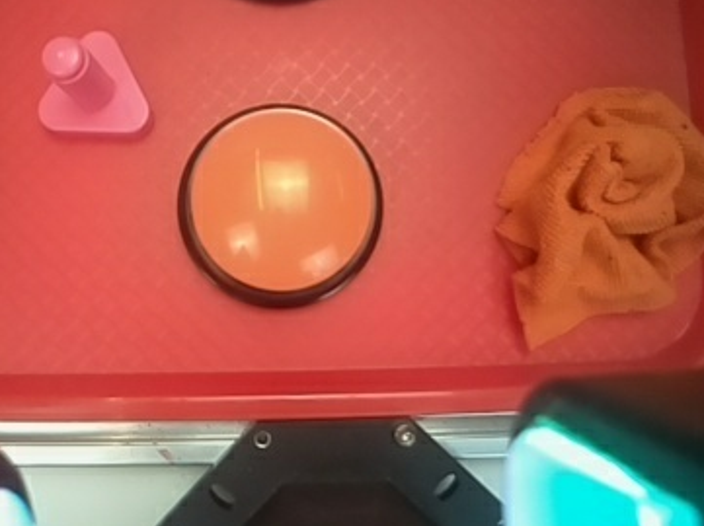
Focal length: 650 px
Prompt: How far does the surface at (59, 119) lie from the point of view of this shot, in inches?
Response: 9.8 inches.

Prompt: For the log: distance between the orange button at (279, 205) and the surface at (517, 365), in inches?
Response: 4.9 inches.

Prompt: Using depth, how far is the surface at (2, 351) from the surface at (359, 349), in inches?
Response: 6.0 inches.

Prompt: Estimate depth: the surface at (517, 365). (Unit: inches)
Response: 11.2 inches.

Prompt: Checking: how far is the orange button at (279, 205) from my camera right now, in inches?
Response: 9.5 inches.

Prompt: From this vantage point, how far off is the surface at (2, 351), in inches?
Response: 10.1 inches.

